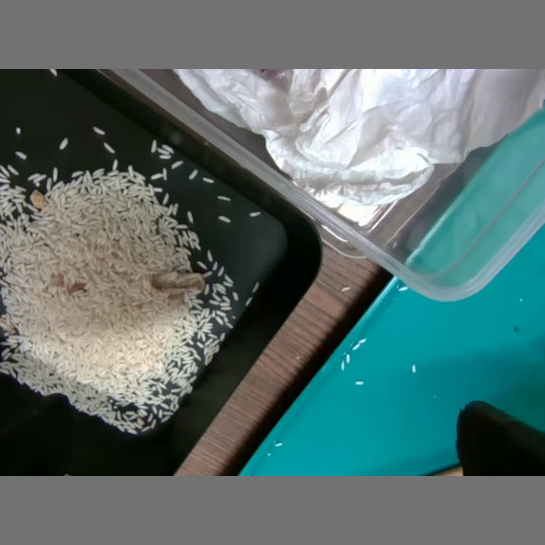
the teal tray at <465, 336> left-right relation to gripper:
right
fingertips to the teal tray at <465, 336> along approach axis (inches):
6.1
